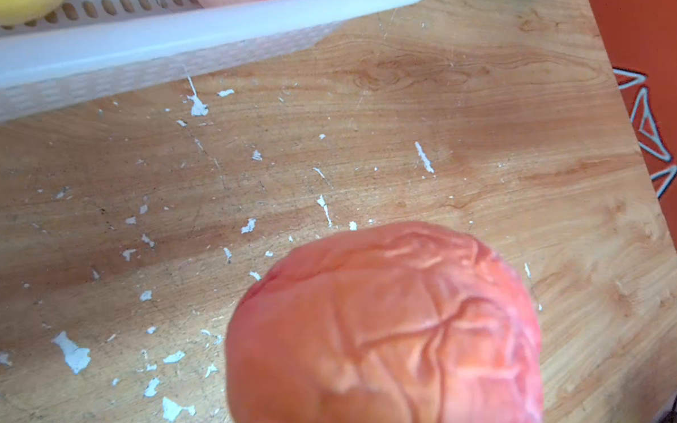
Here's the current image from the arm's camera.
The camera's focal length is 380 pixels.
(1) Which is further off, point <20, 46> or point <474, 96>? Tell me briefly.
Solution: From the camera's viewpoint, the farther of point <20, 46> and point <474, 96> is point <474, 96>.
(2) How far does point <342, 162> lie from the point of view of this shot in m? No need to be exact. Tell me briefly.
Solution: Point <342, 162> appears at a camera distance of 0.28 metres.
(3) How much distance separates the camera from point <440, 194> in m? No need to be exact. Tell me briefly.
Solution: Point <440, 194> is at a depth of 0.31 metres.
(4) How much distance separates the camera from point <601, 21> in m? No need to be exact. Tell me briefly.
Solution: From where the picture was taken, point <601, 21> is about 0.57 metres away.
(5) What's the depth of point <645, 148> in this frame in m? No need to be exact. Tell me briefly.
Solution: Measured from the camera, point <645, 148> is 0.54 metres away.
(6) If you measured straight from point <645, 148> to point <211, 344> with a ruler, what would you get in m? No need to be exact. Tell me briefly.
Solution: Going straight from point <645, 148> to point <211, 344> covers 0.65 metres.
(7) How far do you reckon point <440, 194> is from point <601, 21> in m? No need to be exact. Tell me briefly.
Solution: distance from point <440, 194> to point <601, 21> is roughly 0.50 metres
